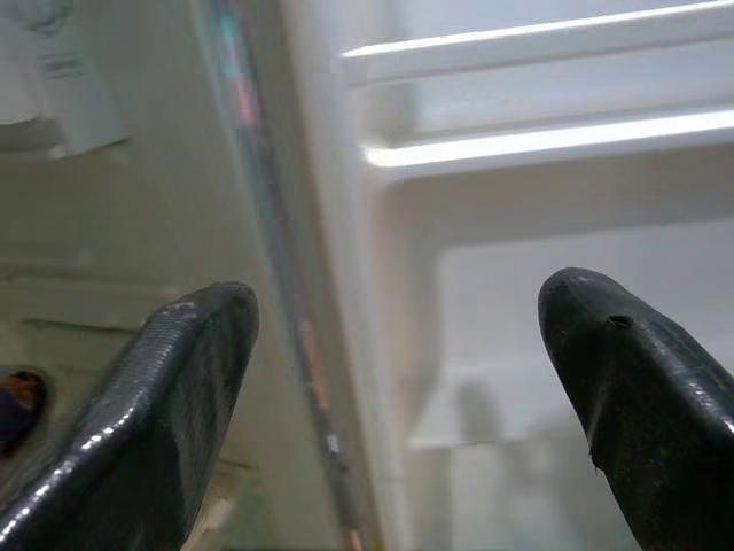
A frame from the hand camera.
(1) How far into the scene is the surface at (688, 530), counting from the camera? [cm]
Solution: approx. 6.1cm
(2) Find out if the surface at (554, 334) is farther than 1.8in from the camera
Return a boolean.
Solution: true
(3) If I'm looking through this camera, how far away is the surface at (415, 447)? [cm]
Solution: approx. 33.5cm
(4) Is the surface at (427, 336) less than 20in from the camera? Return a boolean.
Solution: true
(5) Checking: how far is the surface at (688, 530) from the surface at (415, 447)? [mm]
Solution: approx. 288mm
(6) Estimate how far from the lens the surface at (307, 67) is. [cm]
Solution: approx. 19.4cm
